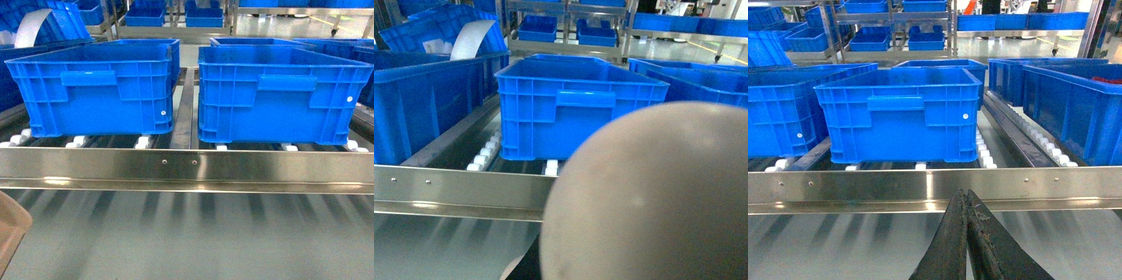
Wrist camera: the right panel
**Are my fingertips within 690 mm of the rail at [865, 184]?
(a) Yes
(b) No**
(a)

